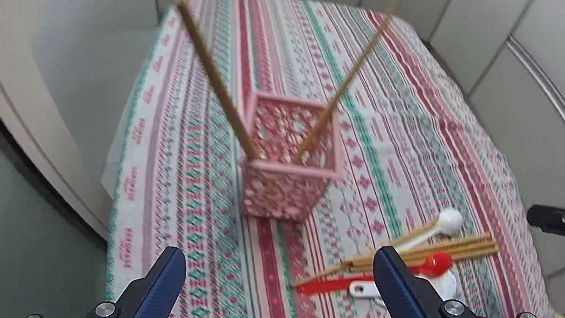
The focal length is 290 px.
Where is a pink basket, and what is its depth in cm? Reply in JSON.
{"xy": [280, 189], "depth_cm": 23.7}
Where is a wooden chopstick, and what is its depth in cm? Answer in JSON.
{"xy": [206, 59], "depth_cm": 10.2}
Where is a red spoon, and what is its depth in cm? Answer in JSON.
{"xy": [435, 264], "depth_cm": 27.8}
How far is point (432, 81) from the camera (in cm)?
49.9
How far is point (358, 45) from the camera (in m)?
0.517
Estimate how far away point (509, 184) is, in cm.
38.6
